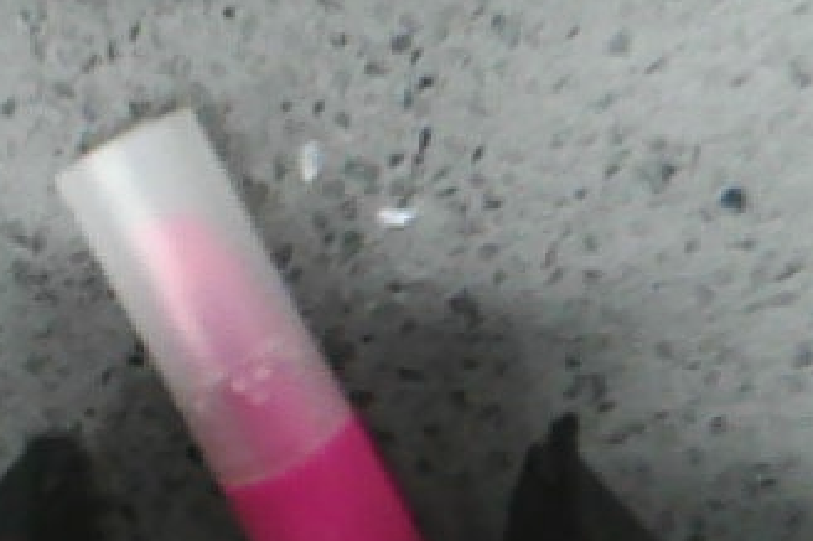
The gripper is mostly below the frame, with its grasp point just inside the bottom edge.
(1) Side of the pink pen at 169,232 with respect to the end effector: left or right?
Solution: left
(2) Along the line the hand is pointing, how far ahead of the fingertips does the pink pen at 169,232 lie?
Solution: approximately 1.3 cm
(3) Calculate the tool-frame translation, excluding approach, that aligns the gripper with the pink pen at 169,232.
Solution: left by 1.3 cm, up by 2.6 cm
